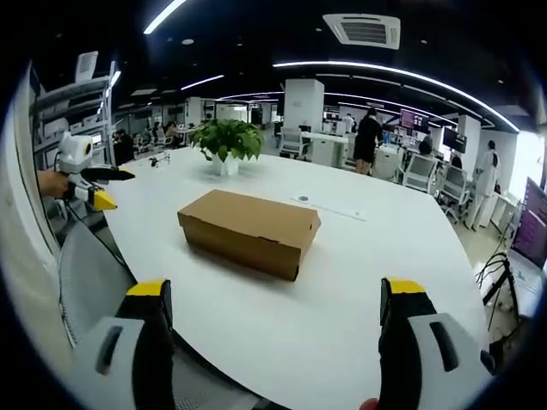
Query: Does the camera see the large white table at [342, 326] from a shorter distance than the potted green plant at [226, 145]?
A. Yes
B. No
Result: A
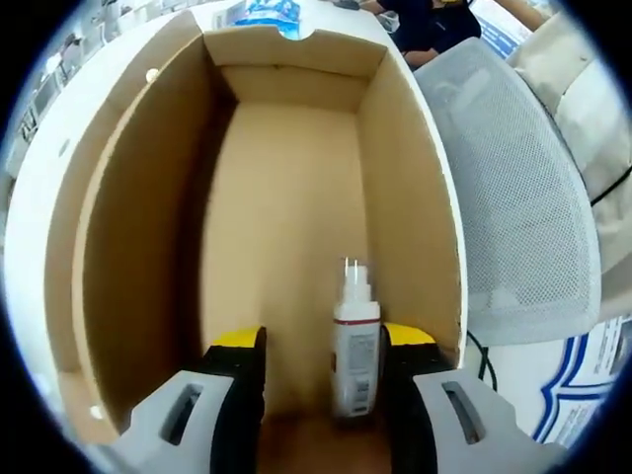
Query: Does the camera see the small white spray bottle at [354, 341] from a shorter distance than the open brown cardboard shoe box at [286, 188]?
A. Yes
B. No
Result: A
